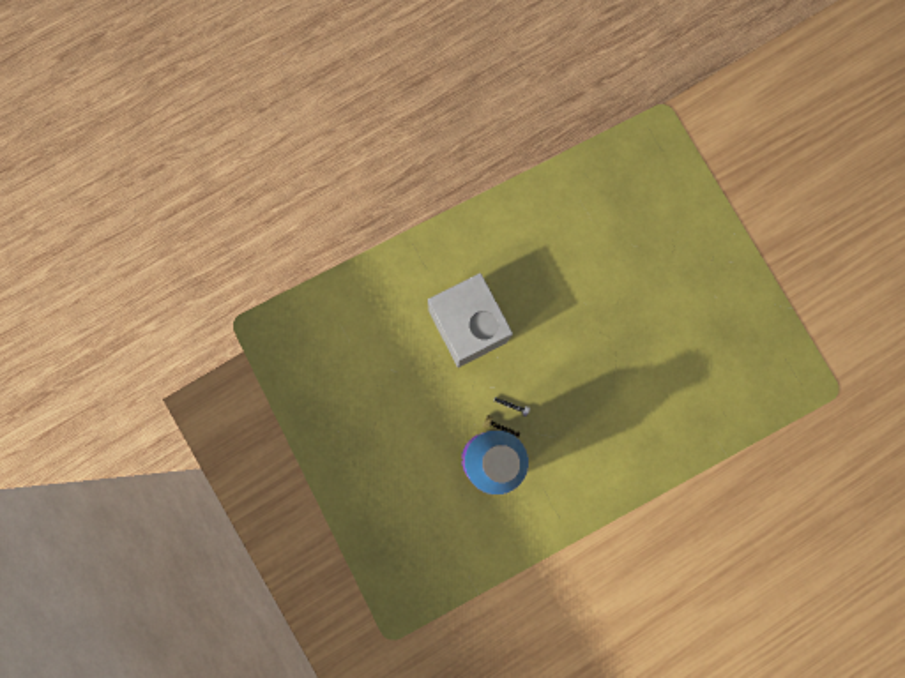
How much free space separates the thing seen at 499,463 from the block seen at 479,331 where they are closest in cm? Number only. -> 7.3
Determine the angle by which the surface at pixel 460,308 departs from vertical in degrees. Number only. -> 89
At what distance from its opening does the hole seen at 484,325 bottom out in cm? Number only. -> 0.8
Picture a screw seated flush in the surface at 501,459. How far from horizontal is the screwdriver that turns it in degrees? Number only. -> 90
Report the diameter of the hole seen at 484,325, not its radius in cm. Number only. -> 2.9
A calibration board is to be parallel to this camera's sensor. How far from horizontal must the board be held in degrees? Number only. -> 8
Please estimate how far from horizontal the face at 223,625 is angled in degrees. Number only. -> 90
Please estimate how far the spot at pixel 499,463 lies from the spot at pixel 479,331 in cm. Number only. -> 16.9
